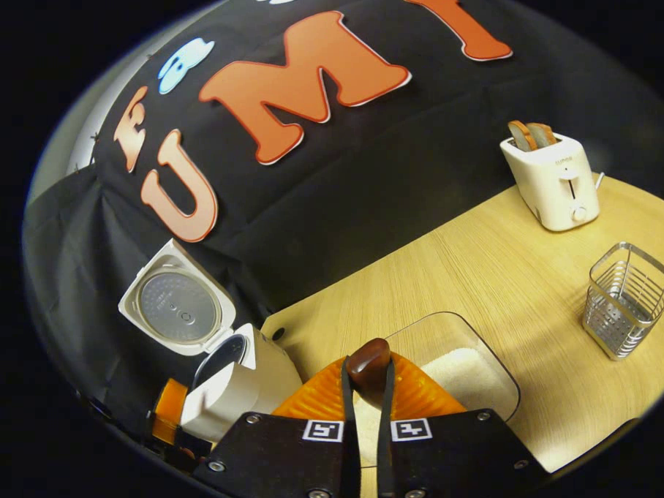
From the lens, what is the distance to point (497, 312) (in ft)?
0.836

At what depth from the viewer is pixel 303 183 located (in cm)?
47.7

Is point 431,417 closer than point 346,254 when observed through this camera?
Yes

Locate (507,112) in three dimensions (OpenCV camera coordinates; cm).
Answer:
(36.6, -35.2, 31.2)

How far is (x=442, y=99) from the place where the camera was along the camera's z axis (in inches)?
12.98

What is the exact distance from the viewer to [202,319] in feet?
1.470

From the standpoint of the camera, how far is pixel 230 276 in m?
0.649

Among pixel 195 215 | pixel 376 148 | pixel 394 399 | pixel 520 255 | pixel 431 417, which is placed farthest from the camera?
pixel 195 215

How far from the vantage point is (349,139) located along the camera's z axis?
40.9 centimetres

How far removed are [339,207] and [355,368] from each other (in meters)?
0.442

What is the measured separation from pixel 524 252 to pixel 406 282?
0.255 meters

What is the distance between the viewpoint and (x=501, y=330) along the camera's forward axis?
0.747 feet

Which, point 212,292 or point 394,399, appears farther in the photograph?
point 212,292

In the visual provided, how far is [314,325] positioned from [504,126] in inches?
28.14

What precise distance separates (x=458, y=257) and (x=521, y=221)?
0.166 m

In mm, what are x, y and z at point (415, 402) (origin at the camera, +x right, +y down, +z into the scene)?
(34, 77, 77)

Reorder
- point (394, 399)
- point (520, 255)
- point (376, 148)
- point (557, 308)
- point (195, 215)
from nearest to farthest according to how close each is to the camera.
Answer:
point (394, 399), point (557, 308), point (520, 255), point (376, 148), point (195, 215)

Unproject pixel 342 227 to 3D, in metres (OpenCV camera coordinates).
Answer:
(0.024, -0.059, 0.546)

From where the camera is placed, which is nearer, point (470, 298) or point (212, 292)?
point (470, 298)

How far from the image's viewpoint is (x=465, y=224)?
0.485 meters

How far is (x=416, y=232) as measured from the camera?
0.551 metres

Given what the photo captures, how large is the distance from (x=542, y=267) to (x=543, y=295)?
64mm

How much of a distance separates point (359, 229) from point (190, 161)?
1.528 ft
